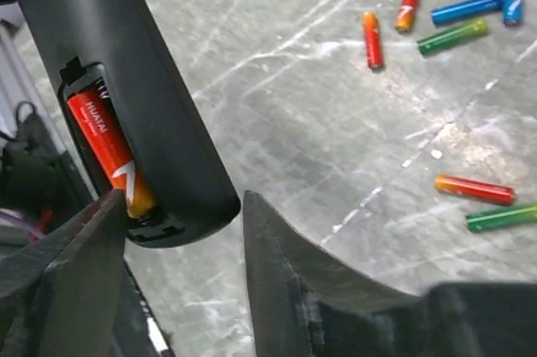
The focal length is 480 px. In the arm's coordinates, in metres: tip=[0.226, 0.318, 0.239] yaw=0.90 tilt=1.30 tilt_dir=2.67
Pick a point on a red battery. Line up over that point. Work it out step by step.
Red battery: pixel (375, 55)
Where the gripper would land: (182, 201)
Gap right in the image ~ 0.012 m
Gap up in the image ~ 0.152 m
Image right, in the arm's axes = (cos(yaw), sin(yaw)) = (cos(0.90), sin(0.90)) = (0.622, 0.783)
Image up, in the arm's axes = (-sin(yaw), cos(yaw)) = (-0.783, 0.622)
Move = gap right * image right + gap up * image up = 0.012 * (0.622, 0.783) + 0.152 * (-0.783, 0.622) = (-0.112, 0.104) m
Target = tip + move = (0.226, 0.318) + (-0.112, 0.104) = (0.114, 0.422) m
Distance to move = sqrt((-0.112)**2 + 0.104**2) = 0.153 m
Lined up before moving (within 0.02 m)? 0.153 >= 0.02, so no
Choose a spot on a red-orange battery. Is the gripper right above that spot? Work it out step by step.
Red-orange battery: pixel (404, 22)
Where the gripper would land: (182, 201)
Gap right in the image ~ 0.037 m
Gap up in the image ~ 0.171 m
Image right, in the arm's axes = (cos(yaw), sin(yaw)) = (cos(0.90), sin(0.90)) = (0.622, 0.783)
Image up, in the arm's axes = (-sin(yaw), cos(yaw)) = (-0.783, 0.622)
Move = gap right * image right + gap up * image up = 0.037 * (0.622, 0.783) + 0.171 * (-0.783, 0.622) = (-0.111, 0.135) m
Target = tip + move = (0.226, 0.318) + (-0.111, 0.135) = (0.115, 0.453) m
Distance to move = sqrt((-0.111)**2 + 0.135**2) = 0.175 m
Lined up (within 0.02 m)? 0.175 >= 0.02, so no
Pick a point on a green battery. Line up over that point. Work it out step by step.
Green battery: pixel (522, 212)
Where the gripper would land: (182, 201)
Gap right in the image ~ 0.081 m
Gap up in the image ~ 0.026 m (measured in the arm's xy plane; from this camera angle, the point appears below the landing spot)
Image right, in the arm's axes = (cos(yaw), sin(yaw)) = (cos(0.90), sin(0.90)) = (0.622, 0.783)
Image up, in the arm's axes = (-sin(yaw), cos(yaw)) = (-0.783, 0.622)
Move = gap right * image right + gap up * image up = 0.081 * (0.622, 0.783) + 0.026 * (-0.783, 0.622) = (0.030, 0.080) m
Target = tip + move = (0.226, 0.318) + (0.030, 0.080) = (0.256, 0.398) m
Distance to move = sqrt(0.030**2 + 0.080**2) = 0.085 m
Lined up before moving (within 0.02 m)? 0.085 >= 0.02, so no
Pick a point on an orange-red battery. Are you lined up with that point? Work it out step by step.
Orange-red battery: pixel (94, 117)
Where the gripper would land: (182, 201)
Gap right in the image ~ -0.016 m
Gap up in the image ~ 0.024 m
Image right, in the arm's axes = (cos(yaw), sin(yaw)) = (cos(0.90), sin(0.90)) = (0.622, 0.783)
Image up, in the arm's axes = (-sin(yaw), cos(yaw)) = (-0.783, 0.622)
Move = gap right * image right + gap up * image up = -0.016 * (0.622, 0.783) + 0.024 * (-0.783, 0.622) = (-0.029, 0.002) m
Target = tip + move = (0.226, 0.318) + (-0.029, 0.002) = (0.197, 0.320) m
Distance to move = sqrt((-0.029)**2 + 0.002**2) = 0.029 m
Lined up (within 0.02 m)? 0.029 >= 0.02, so no
